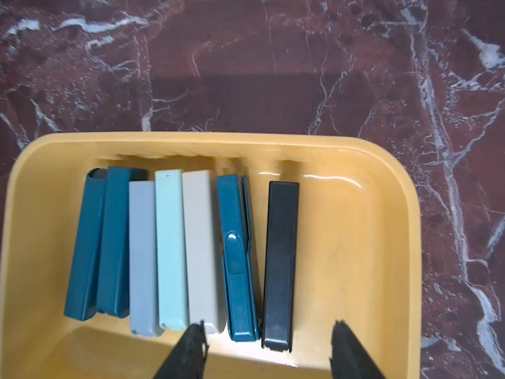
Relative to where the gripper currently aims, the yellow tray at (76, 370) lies 8.0 in to the left and 8.8 in down.
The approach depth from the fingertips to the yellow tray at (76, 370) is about 4.8 in.
